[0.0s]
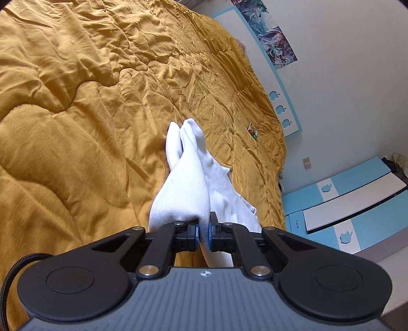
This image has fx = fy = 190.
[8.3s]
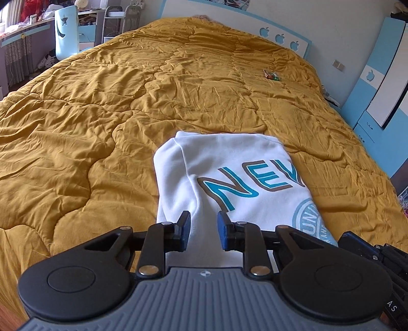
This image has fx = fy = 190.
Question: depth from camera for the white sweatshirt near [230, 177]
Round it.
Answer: 0.3 m

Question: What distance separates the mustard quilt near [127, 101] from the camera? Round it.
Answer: 0.4 m

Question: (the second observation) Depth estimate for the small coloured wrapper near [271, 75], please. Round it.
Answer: 1.0 m

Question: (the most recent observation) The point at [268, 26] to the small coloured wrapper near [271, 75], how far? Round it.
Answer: 0.9 m

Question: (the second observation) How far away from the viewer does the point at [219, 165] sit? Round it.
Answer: 0.3 m

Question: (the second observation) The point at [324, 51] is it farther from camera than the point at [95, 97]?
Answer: Yes

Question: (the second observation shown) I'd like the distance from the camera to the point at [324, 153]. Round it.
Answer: 0.5 m

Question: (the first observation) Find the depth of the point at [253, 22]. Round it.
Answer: 1.4 m

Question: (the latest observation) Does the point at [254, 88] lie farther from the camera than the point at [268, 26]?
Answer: No

